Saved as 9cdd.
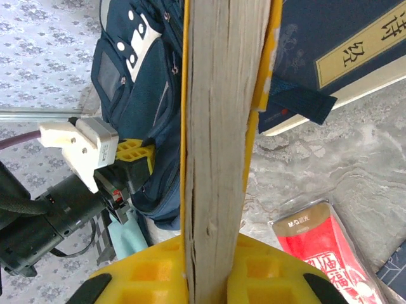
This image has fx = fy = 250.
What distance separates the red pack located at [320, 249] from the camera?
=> About 241 millimetres.
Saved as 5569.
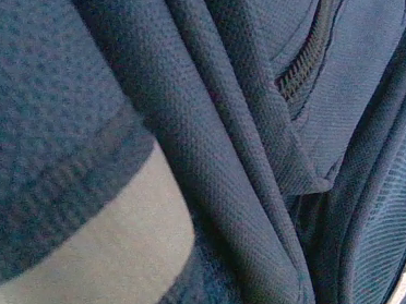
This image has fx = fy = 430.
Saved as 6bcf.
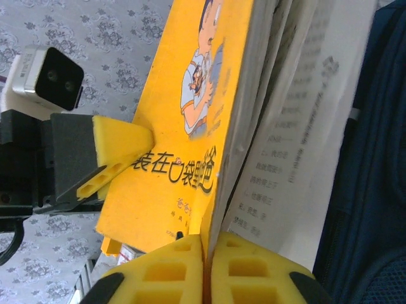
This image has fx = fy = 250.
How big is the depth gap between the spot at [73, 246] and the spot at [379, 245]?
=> About 412 millimetres.
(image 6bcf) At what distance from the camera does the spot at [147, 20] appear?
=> About 493 millimetres.
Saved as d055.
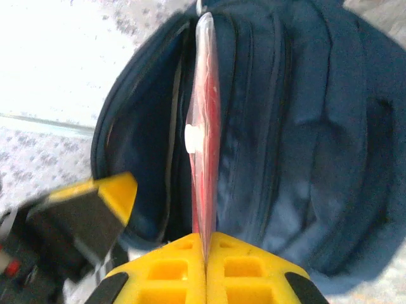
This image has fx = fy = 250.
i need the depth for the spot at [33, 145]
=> About 799 millimetres.
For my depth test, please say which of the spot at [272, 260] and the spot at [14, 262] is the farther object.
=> The spot at [14, 262].
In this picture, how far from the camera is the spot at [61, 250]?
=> About 172 millimetres.
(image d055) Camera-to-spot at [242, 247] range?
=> About 78 millimetres.
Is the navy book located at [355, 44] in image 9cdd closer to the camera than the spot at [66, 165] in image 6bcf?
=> No.
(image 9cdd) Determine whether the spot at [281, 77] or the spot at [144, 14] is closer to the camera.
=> The spot at [281, 77].
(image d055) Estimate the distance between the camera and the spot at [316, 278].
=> About 184 millimetres.
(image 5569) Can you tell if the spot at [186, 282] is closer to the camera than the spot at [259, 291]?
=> Yes.
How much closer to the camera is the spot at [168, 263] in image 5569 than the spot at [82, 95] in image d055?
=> 690 millimetres.
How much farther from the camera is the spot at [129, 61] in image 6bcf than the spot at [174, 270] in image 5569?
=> 445 millimetres.
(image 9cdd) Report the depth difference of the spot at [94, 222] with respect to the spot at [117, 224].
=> About 203 millimetres.
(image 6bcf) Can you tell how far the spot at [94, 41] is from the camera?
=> About 457 millimetres.
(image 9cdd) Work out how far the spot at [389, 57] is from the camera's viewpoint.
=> About 175 millimetres.
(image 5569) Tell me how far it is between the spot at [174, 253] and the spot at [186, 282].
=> About 4 millimetres.
